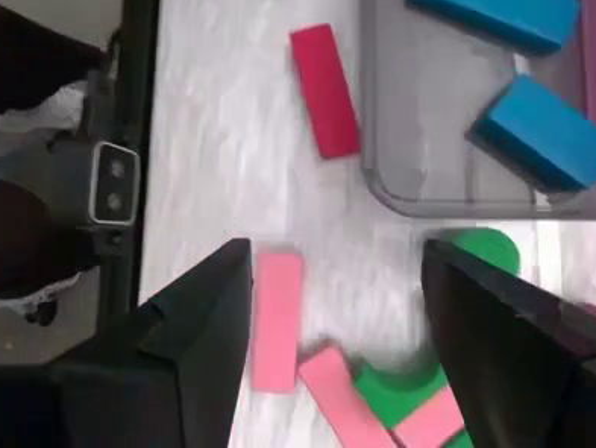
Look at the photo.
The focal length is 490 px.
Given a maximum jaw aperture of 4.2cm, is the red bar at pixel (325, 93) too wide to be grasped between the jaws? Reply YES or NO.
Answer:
NO.
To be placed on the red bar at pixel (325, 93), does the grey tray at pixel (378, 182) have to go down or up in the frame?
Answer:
up
